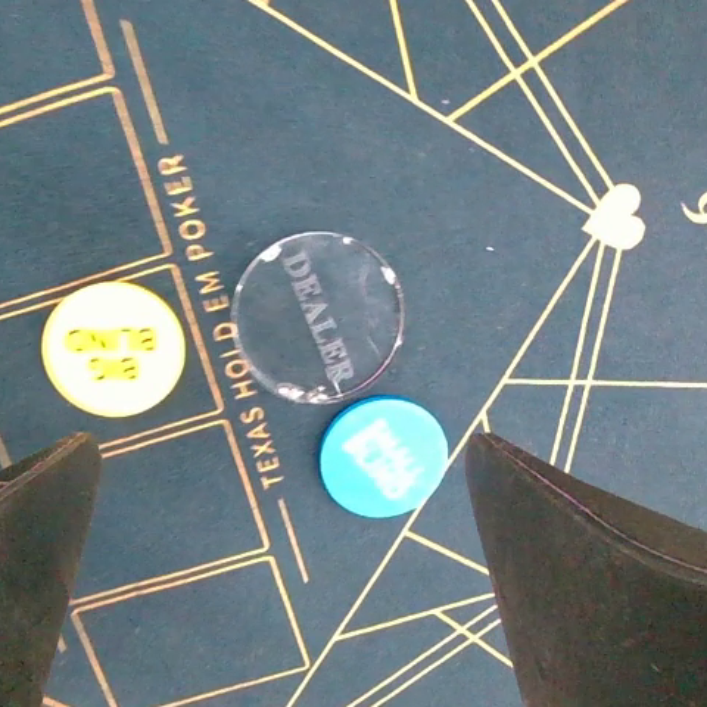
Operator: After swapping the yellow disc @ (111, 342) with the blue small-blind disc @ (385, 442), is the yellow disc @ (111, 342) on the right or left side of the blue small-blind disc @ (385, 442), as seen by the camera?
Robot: right
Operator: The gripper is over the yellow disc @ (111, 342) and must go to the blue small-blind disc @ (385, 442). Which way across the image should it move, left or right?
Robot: right
